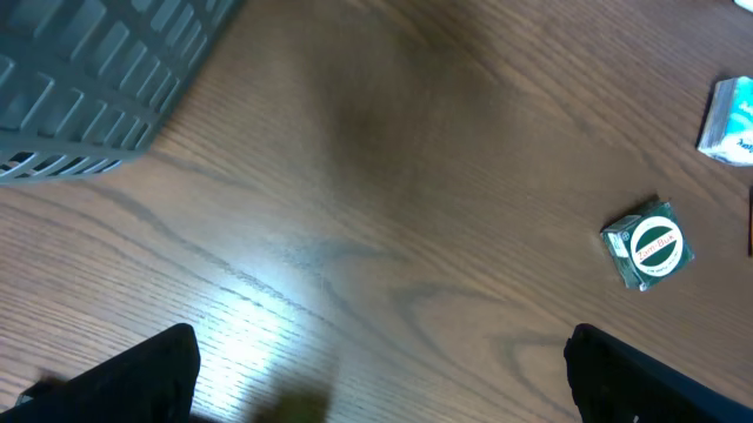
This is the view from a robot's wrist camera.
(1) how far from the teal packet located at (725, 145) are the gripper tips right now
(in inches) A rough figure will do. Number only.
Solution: 17
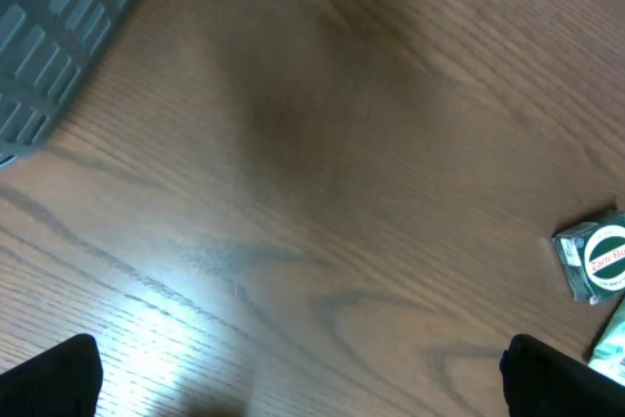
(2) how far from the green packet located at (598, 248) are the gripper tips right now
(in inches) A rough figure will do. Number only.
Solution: 14
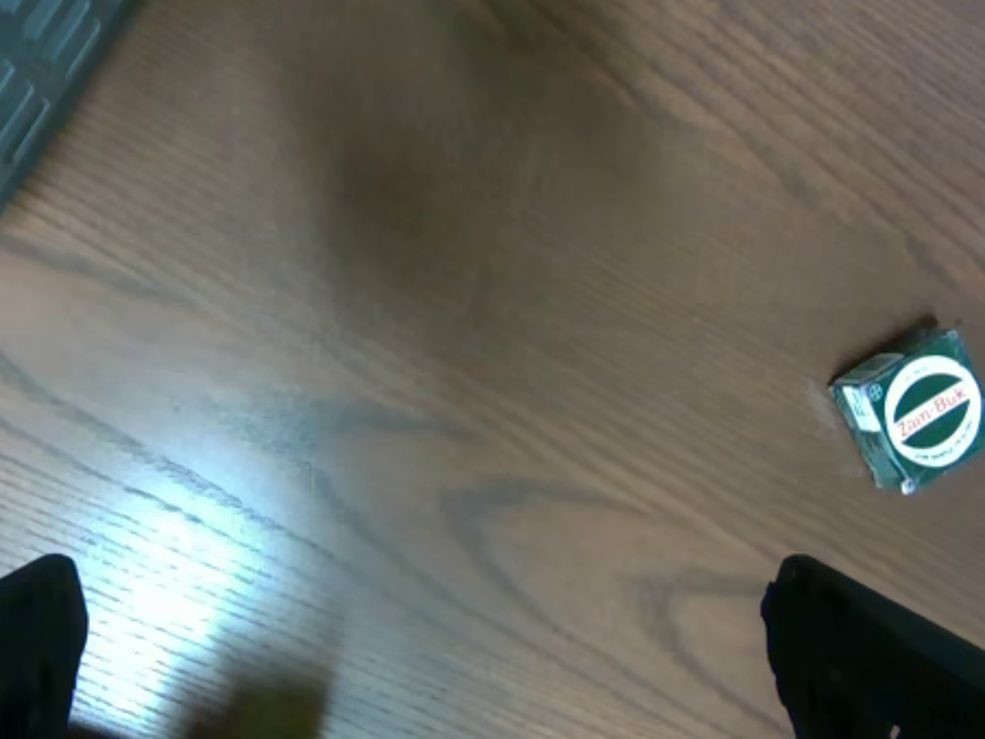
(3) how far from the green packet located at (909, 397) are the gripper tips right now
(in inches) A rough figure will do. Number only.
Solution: 14
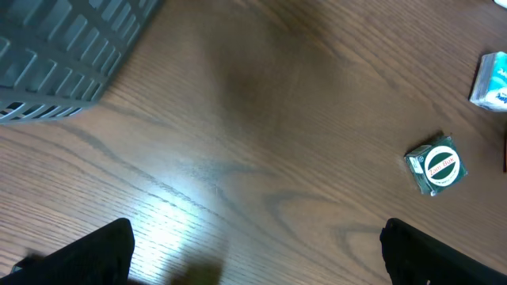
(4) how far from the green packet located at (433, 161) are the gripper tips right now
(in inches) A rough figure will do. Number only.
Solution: 14
